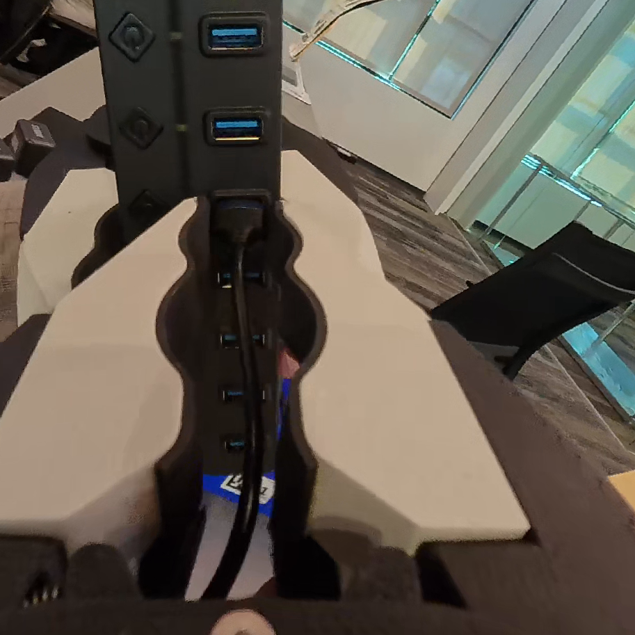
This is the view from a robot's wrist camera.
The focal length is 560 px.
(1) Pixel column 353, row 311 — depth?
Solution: 0.098 m
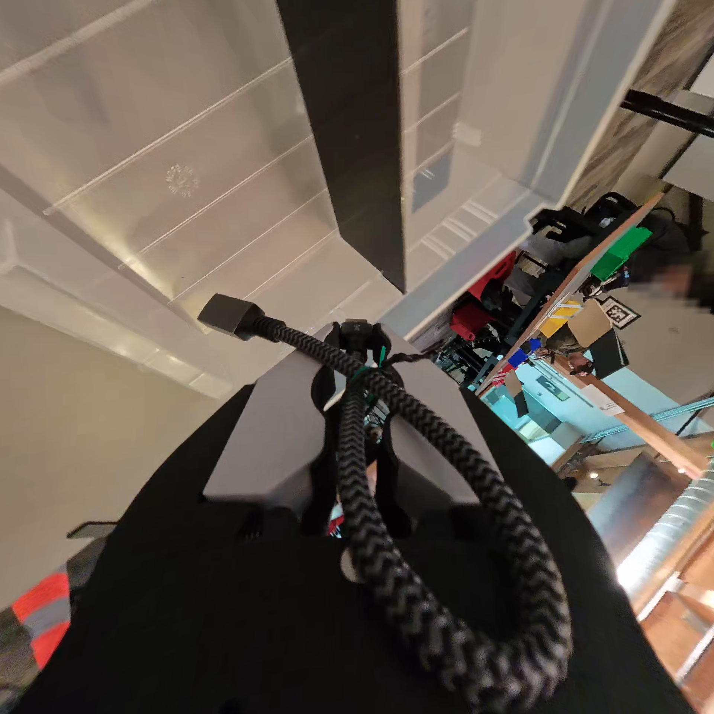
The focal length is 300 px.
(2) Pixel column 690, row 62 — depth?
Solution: 2.591 m
